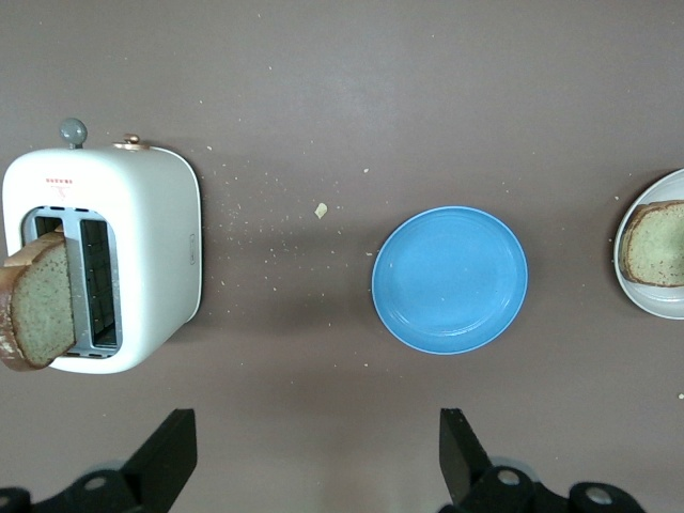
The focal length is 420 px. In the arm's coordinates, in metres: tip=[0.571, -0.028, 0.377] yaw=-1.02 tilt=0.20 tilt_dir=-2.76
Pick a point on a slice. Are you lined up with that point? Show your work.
Slice: at (39, 308)
Going straight down, the gripper lands at: (347, 225)
Error right in the picture ≈ -0.261 m
Error up in the picture ≈ -0.027 m
Picture right, in the arm's axes = (cos(yaw), sin(yaw)) = (cos(-1.02), sin(-1.02)) = (0.523, -0.852)
Picture up, in the arm's axes = (-sin(yaw), cos(yaw)) = (0.852, 0.523)
Move = error right × picture right + error up × picture up = -0.261 × (0.523, -0.852) + (-0.027) × (0.852, 0.523) = (-0.160, 0.208) m
Goal = tip + move = (0.571, -0.028) + (-0.160, 0.208) = (0.411, 0.180) m
Distance to move = √((-0.160)² + 0.208²) = 0.262 m
Lined up (within 0.02 m)? 0.262 ≥ 0.02, so no
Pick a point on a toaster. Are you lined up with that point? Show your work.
Toaster: at (140, 268)
Going straight down, the gripper lands at: (347, 225)
Error right in the picture ≈ -0.192 m
Error up in the picture ≈ -0.007 m
Picture right, in the arm's axes = (cos(yaw), sin(yaw)) = (cos(-1.02), sin(-1.02)) = (0.523, -0.852)
Picture up, in the arm's axes = (-sin(yaw), cos(yaw)) = (0.852, 0.523)
Move = error right × picture right + error up × picture up = -0.192 × (0.523, -0.852) + (-0.007) × (0.852, 0.523) = (-0.106, 0.160) m
Goal = tip + move = (0.571, -0.028) + (-0.106, 0.160) = (0.465, 0.132) m
Distance to move = √((-0.106)² + 0.160²) = 0.192 m
Lined up (within 0.02 m)? 0.192 ≥ 0.02, so no
